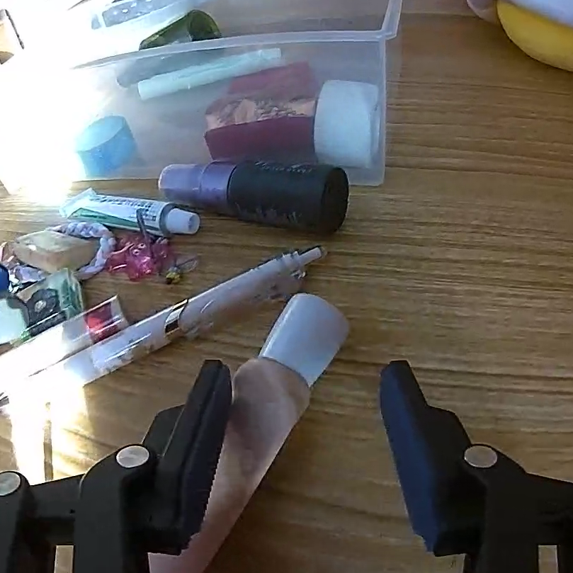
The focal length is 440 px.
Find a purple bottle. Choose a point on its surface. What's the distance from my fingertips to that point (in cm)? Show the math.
Where the fingertips would meet: pixel (306, 387), depth ≈ 12.9 cm
Purple bottle: pixel (254, 193), depth ≈ 17.0 cm
Ahead = object depth − fingertip depth = 17.0 − 12.9 = 4.1 cm
Right of the fingertips ≈ -2.0 cm
Down from the fingertips ≈ -6.5 cm
Straight-line distance = √(ahead² + right² + down²) = √(4.1² + (-2.0)² + (-6.5)²) = 7.9 cm
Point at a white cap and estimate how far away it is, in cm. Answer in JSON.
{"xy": [307, 336], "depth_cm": 12.8}
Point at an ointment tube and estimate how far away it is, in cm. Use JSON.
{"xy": [134, 211], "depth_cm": 18.7}
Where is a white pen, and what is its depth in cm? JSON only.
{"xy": [233, 303], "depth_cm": 15.3}
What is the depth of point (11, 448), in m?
0.13
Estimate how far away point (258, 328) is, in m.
0.15
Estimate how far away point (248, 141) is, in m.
0.19
